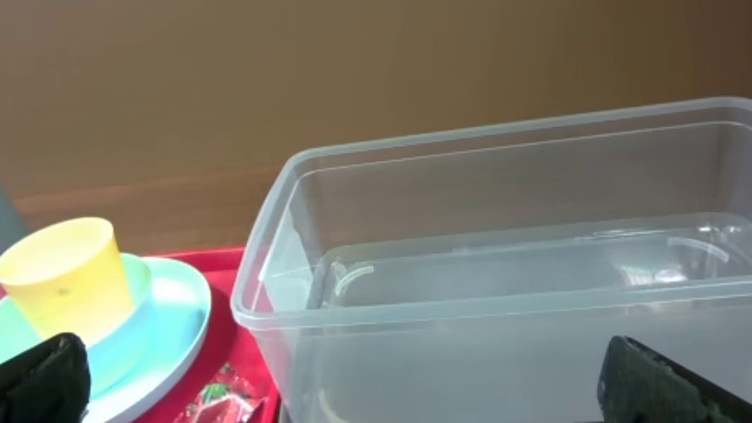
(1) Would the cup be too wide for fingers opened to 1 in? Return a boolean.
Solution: True
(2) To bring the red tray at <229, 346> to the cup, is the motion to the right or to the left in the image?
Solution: Left.
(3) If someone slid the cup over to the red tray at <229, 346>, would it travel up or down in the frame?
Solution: Down.
